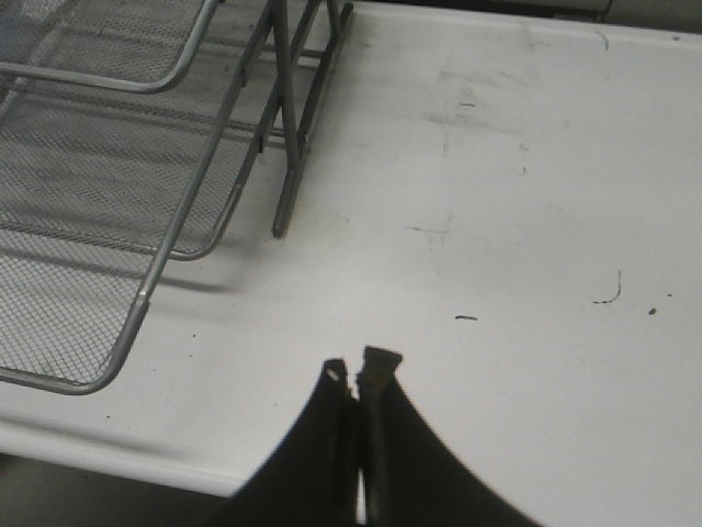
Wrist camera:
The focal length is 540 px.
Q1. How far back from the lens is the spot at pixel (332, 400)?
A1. About 9.2 cm from the camera.

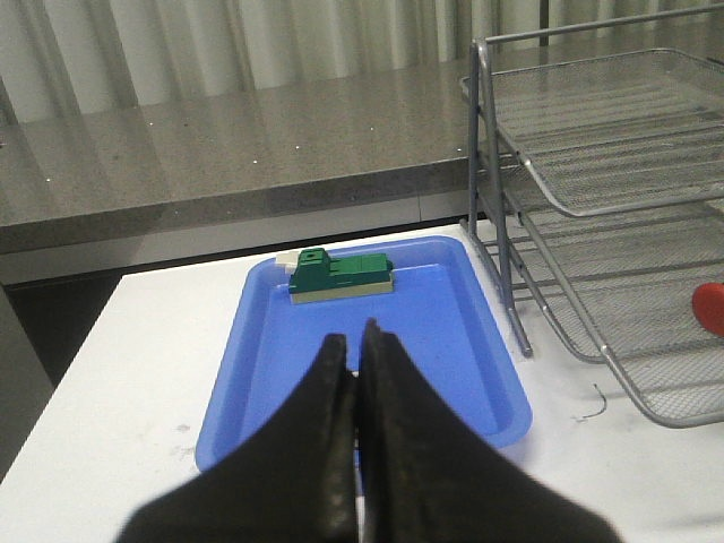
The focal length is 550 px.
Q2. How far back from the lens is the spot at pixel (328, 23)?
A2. About 119.5 cm from the camera.

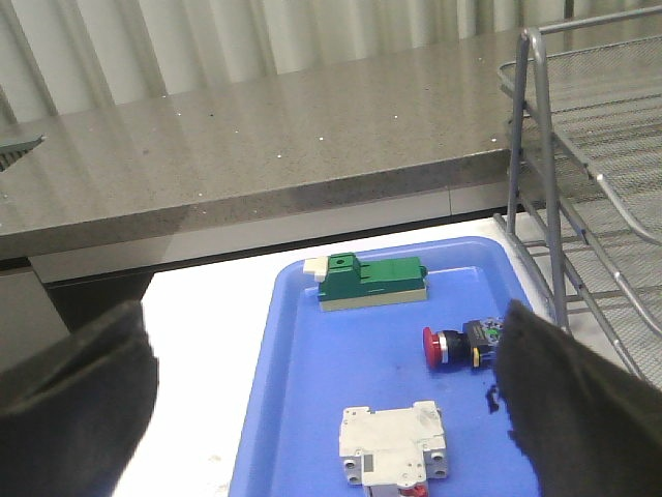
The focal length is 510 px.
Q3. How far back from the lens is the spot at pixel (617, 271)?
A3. About 34.8 cm from the camera.

